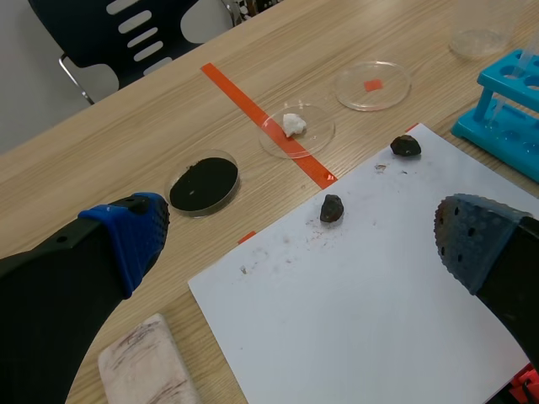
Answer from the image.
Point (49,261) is 22.8 cm above the tabletop.
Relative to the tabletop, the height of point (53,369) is 21.4 cm.
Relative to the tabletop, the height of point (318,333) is 0.0 cm.
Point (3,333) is 22.9 cm above the tabletop.
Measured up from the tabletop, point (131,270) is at 20.1 cm.
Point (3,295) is 23.3 cm above the tabletop.
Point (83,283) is 21.6 cm above the tabletop.
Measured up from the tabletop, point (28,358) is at 22.1 cm.
